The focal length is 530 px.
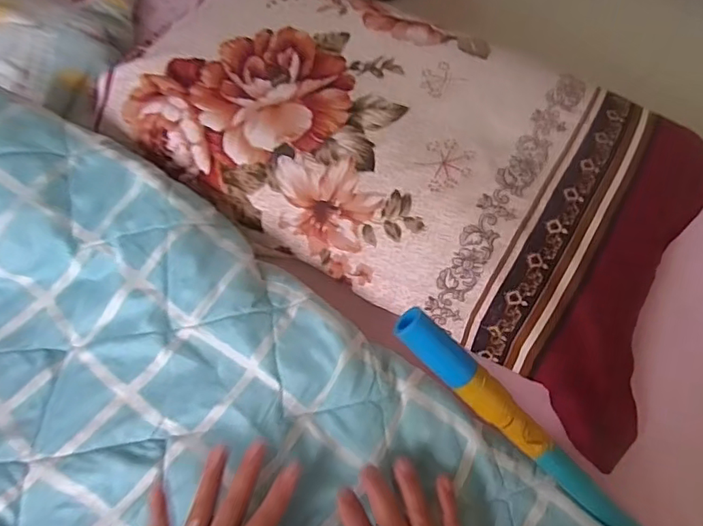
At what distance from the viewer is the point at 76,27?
0.713m

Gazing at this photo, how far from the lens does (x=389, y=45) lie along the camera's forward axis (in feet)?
1.944

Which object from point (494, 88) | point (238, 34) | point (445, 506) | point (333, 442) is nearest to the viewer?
point (445, 506)

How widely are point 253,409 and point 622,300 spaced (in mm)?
364

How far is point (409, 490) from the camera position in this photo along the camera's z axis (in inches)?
16.79

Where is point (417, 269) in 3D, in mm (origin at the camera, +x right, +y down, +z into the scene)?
(67, 5, 517)

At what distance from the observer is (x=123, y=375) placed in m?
0.536

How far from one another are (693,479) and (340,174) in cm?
47.1

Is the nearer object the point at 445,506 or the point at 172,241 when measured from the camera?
the point at 445,506

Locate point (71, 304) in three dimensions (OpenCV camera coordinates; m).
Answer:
(-0.271, 0.040, 0.586)

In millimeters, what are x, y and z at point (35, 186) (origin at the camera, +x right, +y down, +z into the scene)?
(-303, -77, 584)

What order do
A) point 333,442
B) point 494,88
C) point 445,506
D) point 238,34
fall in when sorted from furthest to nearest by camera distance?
point 238,34, point 494,88, point 333,442, point 445,506

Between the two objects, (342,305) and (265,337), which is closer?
(265,337)

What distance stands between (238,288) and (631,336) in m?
0.386

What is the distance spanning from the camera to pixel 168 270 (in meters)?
0.555

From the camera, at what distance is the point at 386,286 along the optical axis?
543 mm

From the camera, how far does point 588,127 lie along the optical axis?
0.513m

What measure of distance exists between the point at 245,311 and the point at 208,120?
0.218 m

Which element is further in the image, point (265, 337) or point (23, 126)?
point (23, 126)

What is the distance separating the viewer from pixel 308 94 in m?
0.579

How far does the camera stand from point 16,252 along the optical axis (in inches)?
22.85

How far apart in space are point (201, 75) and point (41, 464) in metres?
0.404

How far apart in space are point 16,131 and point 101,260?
15.2 cm
